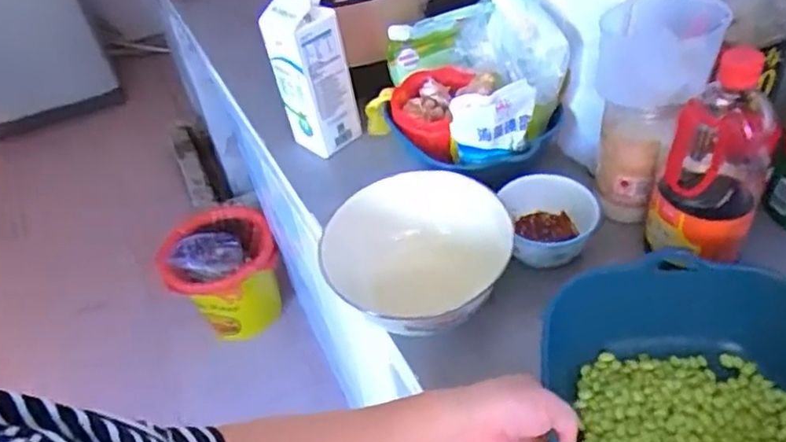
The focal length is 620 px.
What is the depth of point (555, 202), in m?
0.681
